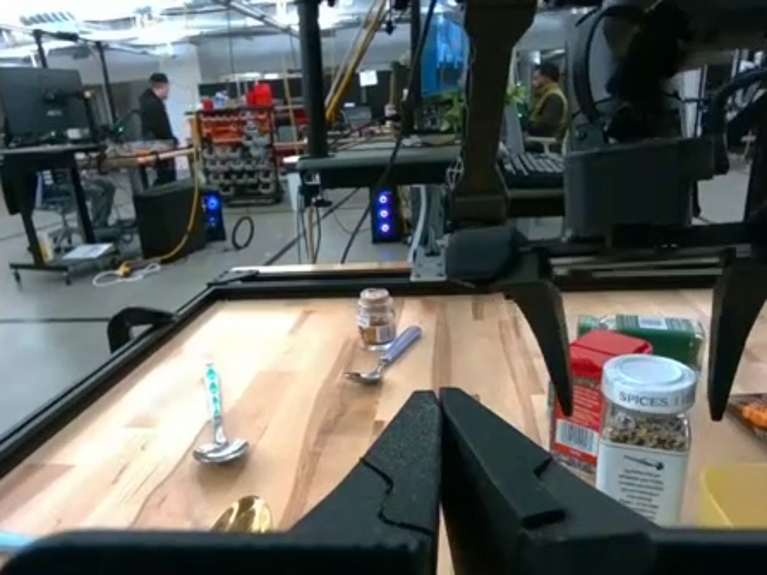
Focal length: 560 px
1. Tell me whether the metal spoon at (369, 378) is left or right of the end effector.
Left
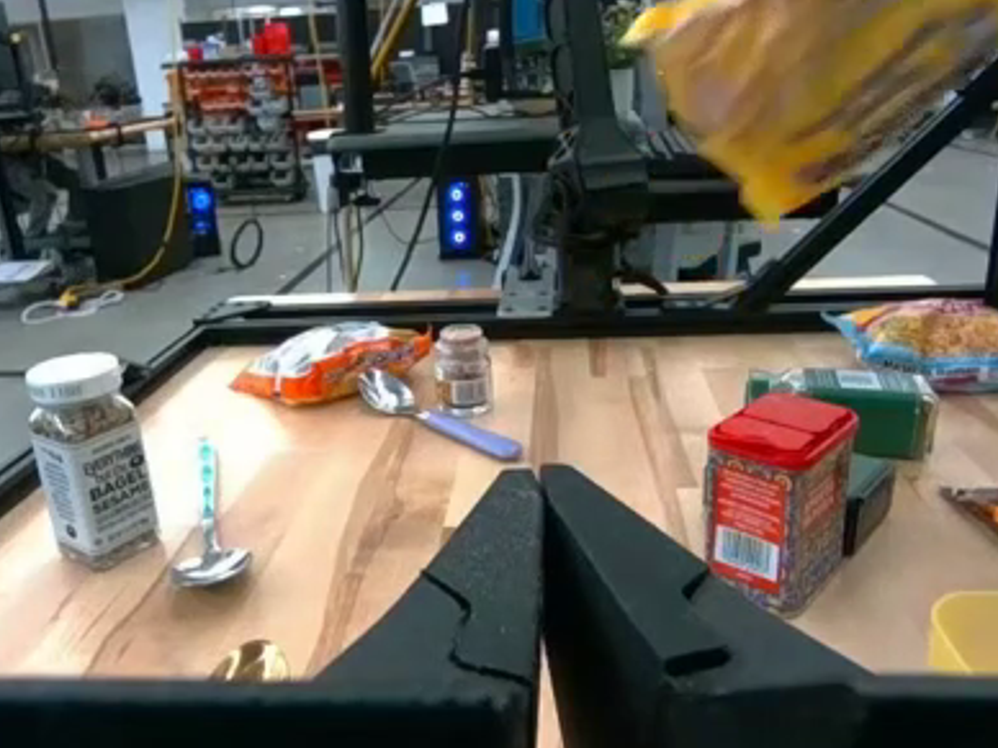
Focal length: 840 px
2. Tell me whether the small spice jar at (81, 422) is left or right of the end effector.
Left
